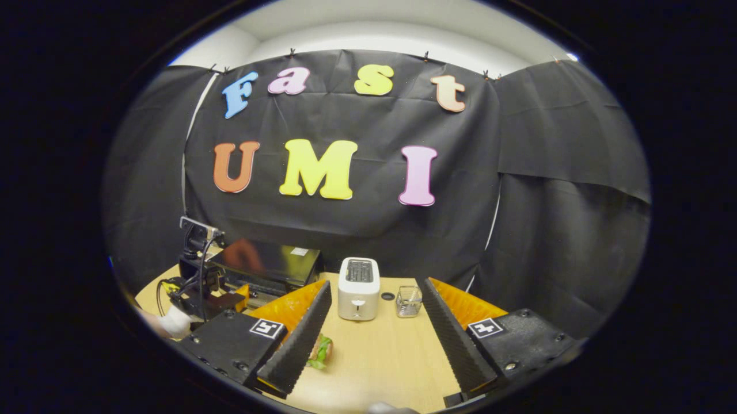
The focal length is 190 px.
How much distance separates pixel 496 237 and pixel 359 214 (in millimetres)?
689

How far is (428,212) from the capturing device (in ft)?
2.623

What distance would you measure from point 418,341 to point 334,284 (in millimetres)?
398

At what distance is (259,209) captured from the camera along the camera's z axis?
30.94 inches

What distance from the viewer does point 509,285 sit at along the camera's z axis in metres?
0.586

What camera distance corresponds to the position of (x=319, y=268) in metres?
0.554

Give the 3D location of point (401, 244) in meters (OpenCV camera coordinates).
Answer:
(0.139, 0.173, 0.818)

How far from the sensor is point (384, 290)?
0.638 metres

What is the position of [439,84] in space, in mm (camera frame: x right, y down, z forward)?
(368, -771, 710)

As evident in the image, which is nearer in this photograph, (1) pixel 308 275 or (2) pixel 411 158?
(1) pixel 308 275

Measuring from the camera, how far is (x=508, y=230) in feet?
2.239

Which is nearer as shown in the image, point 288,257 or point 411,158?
point 288,257

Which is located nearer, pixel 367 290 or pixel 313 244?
pixel 367 290

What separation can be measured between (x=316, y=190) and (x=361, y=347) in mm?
709

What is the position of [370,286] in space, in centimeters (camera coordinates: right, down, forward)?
(-0.1, 22.9, 45.6)

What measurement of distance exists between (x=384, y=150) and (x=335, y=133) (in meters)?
0.240

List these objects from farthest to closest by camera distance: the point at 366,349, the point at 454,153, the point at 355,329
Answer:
the point at 454,153, the point at 355,329, the point at 366,349

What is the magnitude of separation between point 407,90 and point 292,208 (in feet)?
2.848

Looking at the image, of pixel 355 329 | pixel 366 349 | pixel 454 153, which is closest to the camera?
pixel 366 349

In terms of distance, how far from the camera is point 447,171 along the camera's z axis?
0.767 m

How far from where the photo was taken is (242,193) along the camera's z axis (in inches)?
30.07

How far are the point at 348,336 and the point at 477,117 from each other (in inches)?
46.41

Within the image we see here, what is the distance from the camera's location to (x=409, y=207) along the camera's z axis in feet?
2.605
